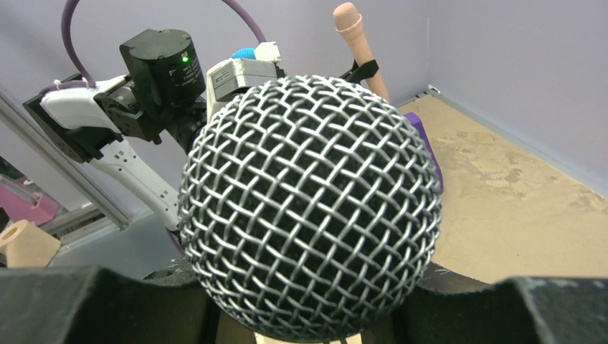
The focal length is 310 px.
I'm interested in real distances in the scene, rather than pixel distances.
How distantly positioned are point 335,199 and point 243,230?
0.019 meters

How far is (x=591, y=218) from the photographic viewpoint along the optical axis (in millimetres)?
560

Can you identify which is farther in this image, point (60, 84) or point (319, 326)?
point (60, 84)

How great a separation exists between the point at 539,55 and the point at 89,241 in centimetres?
121.9

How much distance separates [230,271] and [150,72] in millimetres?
277

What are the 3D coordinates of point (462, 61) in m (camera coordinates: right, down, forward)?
(0.413, -0.309, 0.833)

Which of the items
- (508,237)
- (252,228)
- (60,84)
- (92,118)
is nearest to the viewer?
(252,228)

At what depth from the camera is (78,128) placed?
50.0 centimetres

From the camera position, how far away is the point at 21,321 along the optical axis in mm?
34

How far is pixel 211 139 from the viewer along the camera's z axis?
0.067 m

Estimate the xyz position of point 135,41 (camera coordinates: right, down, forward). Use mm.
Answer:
(-163, -125, 287)

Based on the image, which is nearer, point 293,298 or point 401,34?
point 293,298

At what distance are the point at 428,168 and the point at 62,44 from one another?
2.763 ft

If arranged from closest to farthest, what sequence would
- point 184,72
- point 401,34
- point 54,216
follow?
point 184,72
point 401,34
point 54,216

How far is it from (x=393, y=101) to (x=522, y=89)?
1.281 ft

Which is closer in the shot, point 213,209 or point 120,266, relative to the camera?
point 213,209

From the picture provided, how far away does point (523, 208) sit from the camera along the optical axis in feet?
2.002

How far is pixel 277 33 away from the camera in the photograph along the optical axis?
0.777 m

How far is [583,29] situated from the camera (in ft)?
1.745

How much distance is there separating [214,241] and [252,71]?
20.4 centimetres

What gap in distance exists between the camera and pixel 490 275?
0.538m

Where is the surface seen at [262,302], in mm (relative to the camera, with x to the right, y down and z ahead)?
(-10, 26, 64)

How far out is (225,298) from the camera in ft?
0.222
